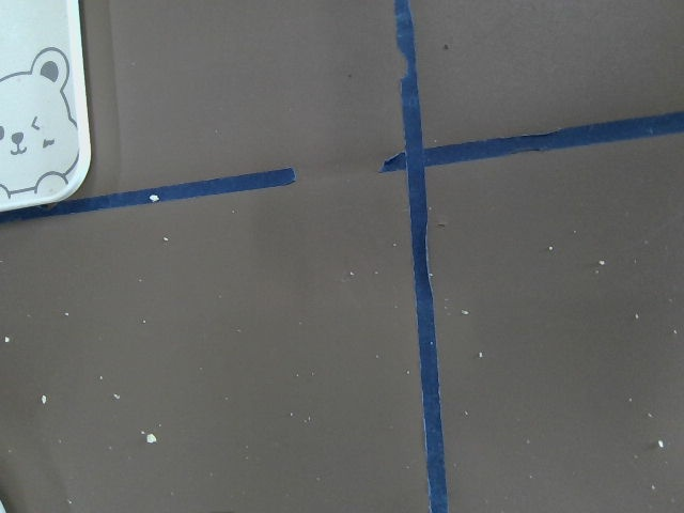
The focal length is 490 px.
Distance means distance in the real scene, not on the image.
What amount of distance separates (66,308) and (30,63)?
180 millimetres

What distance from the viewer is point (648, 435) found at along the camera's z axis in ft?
0.784

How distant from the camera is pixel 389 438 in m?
0.279

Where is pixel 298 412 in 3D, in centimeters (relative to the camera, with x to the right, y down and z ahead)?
(-2.7, 9.4, 29.7)

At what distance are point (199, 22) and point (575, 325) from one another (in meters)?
0.286

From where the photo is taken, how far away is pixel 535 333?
255 mm

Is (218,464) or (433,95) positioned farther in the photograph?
(218,464)

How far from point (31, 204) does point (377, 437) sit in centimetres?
28.4

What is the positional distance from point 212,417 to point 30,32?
0.305 metres

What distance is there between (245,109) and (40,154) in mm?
167

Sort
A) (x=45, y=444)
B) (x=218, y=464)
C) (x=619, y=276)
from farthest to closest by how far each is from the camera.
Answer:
(x=45, y=444) > (x=218, y=464) > (x=619, y=276)

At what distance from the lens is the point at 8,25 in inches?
14.33

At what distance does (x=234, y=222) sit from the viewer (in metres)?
0.309

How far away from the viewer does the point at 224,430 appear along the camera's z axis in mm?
313

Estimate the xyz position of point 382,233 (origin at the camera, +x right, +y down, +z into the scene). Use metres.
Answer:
(0.022, -0.012, 0.279)

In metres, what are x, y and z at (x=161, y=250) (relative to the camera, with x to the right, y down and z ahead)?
(-0.120, -0.003, 0.327)

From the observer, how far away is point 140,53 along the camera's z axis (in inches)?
12.98

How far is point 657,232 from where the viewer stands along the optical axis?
0.776 ft

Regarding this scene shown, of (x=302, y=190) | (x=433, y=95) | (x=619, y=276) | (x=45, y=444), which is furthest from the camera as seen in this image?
(x=45, y=444)

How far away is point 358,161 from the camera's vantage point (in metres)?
0.283

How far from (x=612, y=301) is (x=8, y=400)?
0.417 meters

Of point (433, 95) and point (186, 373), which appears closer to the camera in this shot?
point (433, 95)

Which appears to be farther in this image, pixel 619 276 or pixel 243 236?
pixel 243 236
